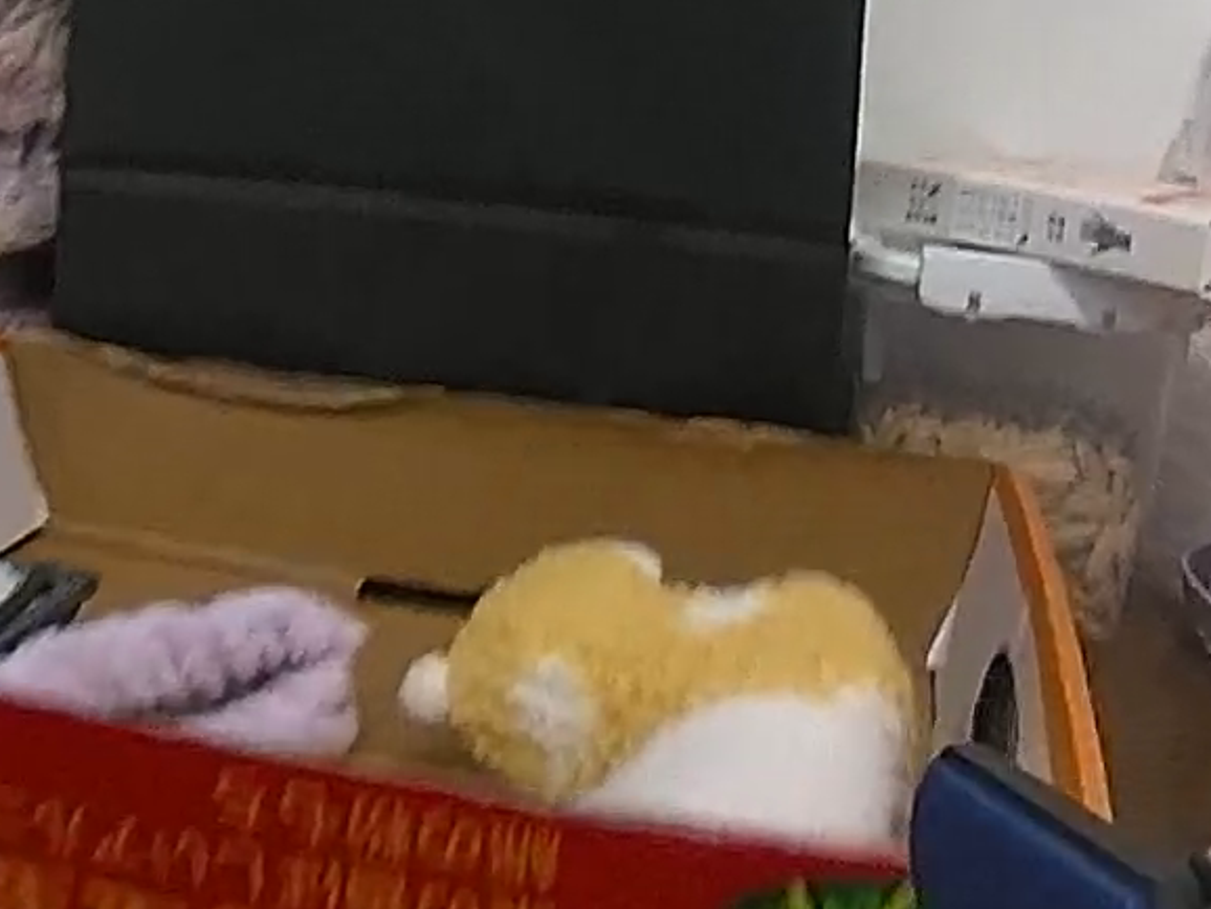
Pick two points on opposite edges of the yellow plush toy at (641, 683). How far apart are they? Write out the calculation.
True size ≈ 10.6 cm
Edge pixels: (446, 651), (926, 730)
Size in pixels = sqrt((926 - 446)^2 + (730 - 651)^2) = 486 px
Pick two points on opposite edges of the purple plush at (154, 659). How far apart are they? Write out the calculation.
True size ≈ 7.5 cm
Edge pixels: (20, 649), (350, 676)
Size in pixels = sqrt((350 - 20)^2 + (676 - 649)^2) = 331 px
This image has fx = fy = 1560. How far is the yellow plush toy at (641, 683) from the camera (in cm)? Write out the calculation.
Depth = focal length * true size / size in pixels = 1560 * 10.6 / 486 = 34.0 cm
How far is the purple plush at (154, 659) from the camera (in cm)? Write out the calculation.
Depth = focal length * true size / size in pixels = 1560 * 7.5 / 331 = 35.3 cm
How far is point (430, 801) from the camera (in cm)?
24.5
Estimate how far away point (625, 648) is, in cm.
32.4
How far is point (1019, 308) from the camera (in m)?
0.437
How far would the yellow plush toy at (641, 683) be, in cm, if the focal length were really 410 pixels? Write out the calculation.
Depth = focal length * true size / size in pixels = 410 * 10.6 / 486 = 8.9 cm
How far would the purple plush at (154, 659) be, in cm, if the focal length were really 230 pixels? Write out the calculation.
Depth = focal length * true size / size in pixels = 230 * 7.5 / 331 = 5.2 cm
